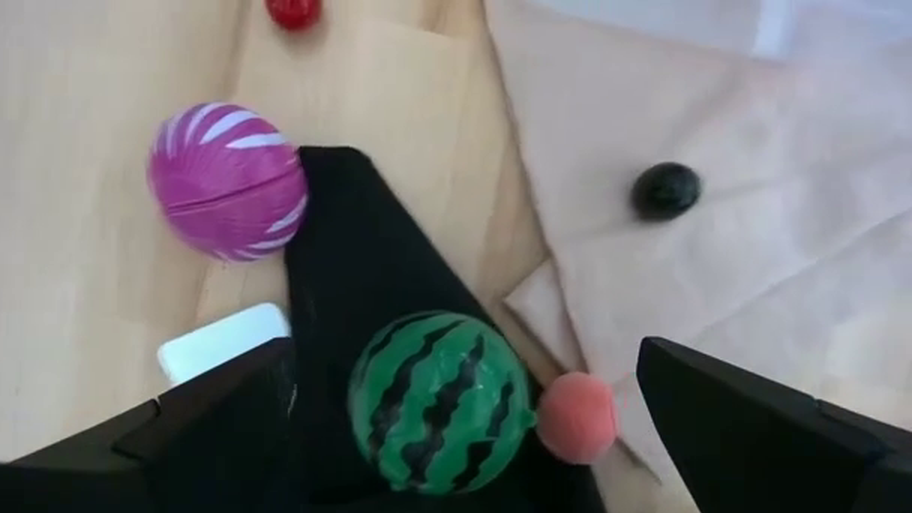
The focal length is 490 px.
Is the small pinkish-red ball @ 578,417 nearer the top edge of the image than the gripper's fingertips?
no
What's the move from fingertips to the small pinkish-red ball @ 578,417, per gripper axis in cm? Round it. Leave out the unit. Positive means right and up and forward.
[5, -6, 6]
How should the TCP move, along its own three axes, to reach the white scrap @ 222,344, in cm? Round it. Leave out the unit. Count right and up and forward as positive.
[-9, -4, 8]
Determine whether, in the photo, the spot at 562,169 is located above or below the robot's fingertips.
above
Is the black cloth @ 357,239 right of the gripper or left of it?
left
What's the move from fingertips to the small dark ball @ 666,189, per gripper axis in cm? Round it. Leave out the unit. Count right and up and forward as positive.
[8, 2, 10]
